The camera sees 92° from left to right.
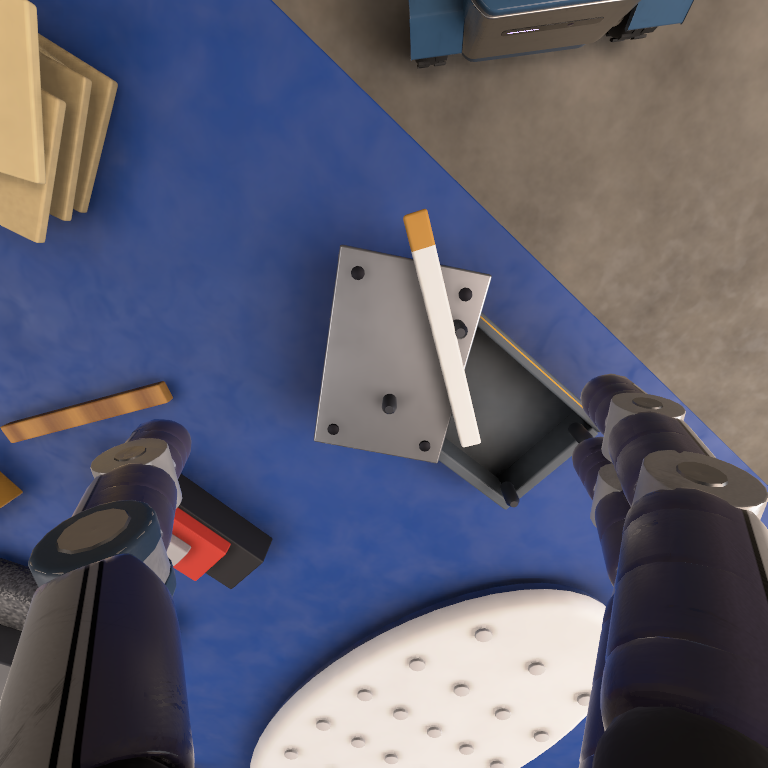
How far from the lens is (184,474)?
1.307 ft

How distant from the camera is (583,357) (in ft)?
1.101

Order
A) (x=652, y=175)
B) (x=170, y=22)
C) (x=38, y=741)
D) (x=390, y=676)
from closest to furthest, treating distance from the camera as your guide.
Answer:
1. (x=38, y=741)
2. (x=170, y=22)
3. (x=390, y=676)
4. (x=652, y=175)

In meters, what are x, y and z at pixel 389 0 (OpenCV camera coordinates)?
(0.012, -0.856, 0.826)

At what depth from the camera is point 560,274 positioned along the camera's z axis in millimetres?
1031

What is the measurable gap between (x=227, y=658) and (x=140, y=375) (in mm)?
419

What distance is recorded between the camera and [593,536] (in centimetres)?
41.2

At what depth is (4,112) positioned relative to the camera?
0.782 feet

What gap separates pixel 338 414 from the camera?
0.313m

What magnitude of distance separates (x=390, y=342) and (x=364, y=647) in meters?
0.402

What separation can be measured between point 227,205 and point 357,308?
139 millimetres

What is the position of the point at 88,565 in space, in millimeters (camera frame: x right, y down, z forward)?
(-51, 32, 64)

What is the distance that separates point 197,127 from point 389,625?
1.804 ft

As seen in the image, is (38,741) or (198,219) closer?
(38,741)

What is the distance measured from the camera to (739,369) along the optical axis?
43.94 inches

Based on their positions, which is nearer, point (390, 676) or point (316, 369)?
point (316, 369)

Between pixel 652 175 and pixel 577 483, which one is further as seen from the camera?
pixel 652 175

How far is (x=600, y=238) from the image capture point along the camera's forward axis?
3.260ft

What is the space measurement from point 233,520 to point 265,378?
0.170m

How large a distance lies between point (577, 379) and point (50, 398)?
51.3 cm

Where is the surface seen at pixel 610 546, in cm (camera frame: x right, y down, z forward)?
(5.4, 3.9, 8.8)

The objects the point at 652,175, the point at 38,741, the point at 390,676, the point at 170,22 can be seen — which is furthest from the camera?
the point at 652,175

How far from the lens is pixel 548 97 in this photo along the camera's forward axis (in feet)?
2.895
